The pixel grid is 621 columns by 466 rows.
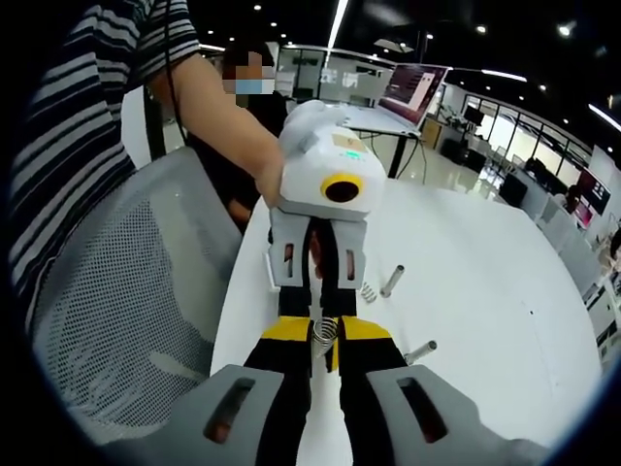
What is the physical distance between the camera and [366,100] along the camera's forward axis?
15.048 feet

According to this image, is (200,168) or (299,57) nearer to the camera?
(200,168)

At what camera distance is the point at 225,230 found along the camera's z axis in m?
0.295

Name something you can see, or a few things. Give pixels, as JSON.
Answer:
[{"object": "mesh chair", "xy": [127, 291]}]

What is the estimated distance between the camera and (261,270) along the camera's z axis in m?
0.281

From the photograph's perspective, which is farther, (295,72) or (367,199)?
(295,72)

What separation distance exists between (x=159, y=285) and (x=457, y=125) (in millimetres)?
5695

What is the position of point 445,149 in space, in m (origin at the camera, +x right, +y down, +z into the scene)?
(3.197, -2.003, 4.169)

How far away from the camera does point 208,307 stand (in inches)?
8.91

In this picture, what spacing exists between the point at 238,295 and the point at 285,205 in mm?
160

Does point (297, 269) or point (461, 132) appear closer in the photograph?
point (297, 269)

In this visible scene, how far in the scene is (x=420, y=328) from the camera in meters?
0.231

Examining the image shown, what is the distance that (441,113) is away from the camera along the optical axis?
4.009m

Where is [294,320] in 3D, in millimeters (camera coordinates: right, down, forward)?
(-13, 51, 106)

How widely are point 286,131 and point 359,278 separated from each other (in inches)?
4.96

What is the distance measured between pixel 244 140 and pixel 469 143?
553.6 centimetres

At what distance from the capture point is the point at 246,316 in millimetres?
224

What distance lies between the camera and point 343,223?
175 millimetres
